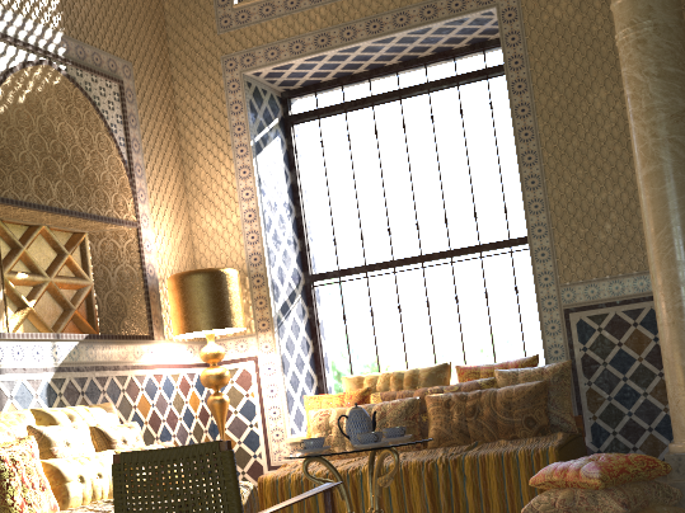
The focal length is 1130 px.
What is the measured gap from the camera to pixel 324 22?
39.3 feet

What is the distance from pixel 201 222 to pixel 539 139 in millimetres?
3770

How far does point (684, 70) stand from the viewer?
9.78 metres

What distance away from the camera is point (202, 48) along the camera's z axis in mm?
12504

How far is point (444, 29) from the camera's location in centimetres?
1175

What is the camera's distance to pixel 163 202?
11.9 metres

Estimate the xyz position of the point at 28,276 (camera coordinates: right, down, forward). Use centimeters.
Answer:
(-280, 18, 1001)

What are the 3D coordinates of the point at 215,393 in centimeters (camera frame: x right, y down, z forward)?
(-128, 137, 1123)

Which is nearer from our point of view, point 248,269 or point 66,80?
point 66,80

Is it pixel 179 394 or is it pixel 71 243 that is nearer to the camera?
pixel 71 243

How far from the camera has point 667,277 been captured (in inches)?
377

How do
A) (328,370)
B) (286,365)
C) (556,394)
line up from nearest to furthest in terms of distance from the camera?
(556,394)
(286,365)
(328,370)

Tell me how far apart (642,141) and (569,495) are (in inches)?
128

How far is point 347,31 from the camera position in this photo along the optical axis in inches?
467

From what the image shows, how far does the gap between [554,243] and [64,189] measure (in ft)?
15.2

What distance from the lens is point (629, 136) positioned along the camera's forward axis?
10.7 meters

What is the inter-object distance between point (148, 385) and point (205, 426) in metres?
1.14

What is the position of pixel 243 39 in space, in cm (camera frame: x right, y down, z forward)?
(-107, -231, 1233)

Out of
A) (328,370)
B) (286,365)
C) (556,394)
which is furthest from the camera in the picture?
(328,370)

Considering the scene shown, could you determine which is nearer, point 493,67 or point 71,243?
point 71,243

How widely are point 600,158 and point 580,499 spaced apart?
12.4 ft

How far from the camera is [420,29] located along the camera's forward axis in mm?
11651

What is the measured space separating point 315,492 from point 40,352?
487 centimetres
